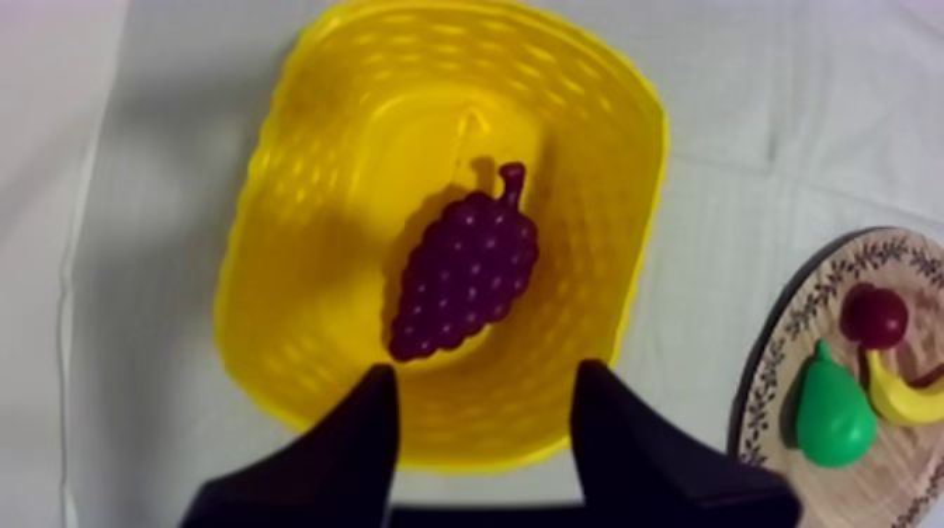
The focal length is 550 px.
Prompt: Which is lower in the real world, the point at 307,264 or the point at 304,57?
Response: The point at 307,264

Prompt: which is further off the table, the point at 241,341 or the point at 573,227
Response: The point at 241,341

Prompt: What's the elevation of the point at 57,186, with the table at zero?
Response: Roughly 2.1 centimetres

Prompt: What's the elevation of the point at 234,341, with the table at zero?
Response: Roughly 11.1 centimetres

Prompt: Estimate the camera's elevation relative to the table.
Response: Roughly 35.9 centimetres

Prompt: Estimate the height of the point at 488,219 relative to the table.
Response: Roughly 4.9 centimetres

